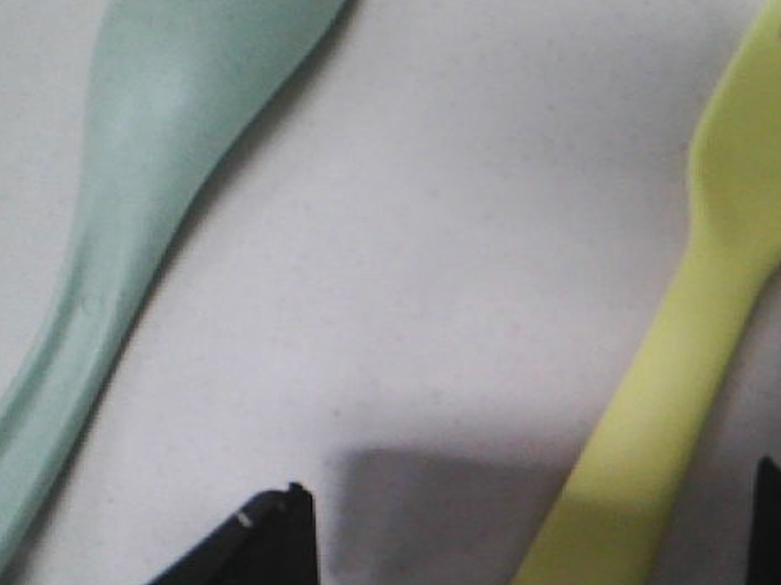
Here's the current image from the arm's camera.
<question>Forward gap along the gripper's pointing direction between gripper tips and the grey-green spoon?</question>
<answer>39 mm</answer>
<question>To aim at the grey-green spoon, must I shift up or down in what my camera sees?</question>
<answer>up</answer>
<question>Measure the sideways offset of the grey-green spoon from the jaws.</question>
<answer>50 mm to the left</answer>
